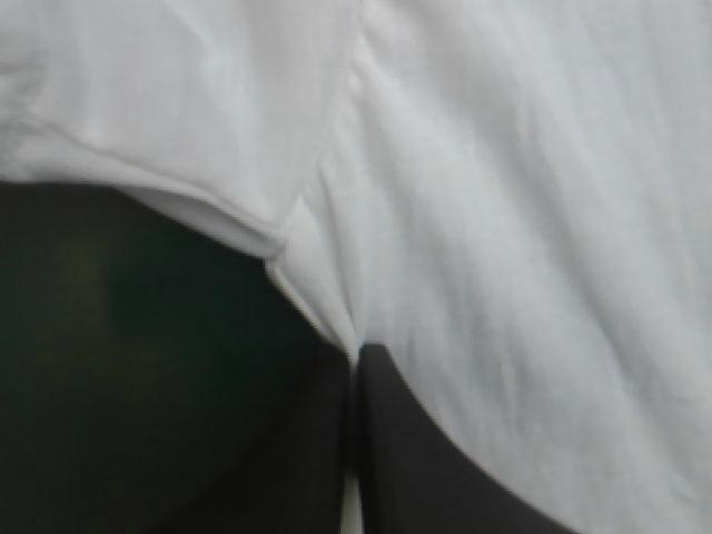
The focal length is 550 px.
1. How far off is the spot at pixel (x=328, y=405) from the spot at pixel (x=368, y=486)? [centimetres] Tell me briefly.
The distance from the spot at pixel (x=368, y=486) to the spot at pixel (x=328, y=405) is 1.4 cm.
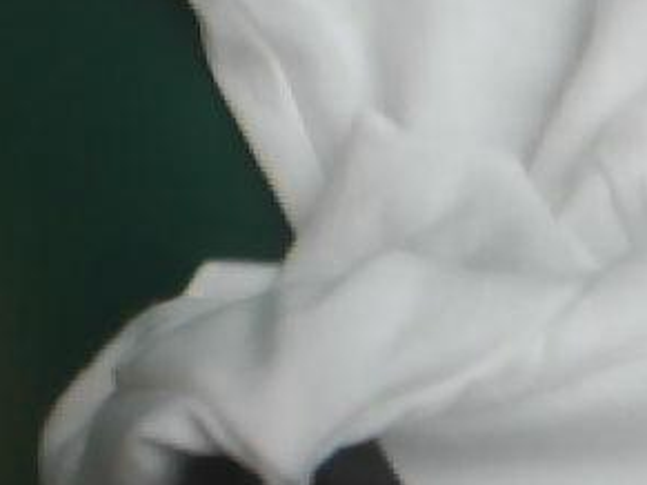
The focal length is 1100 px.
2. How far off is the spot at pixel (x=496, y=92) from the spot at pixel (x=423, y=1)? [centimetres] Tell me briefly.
The distance from the spot at pixel (x=423, y=1) to the spot at pixel (x=496, y=92) is 2.1 cm.
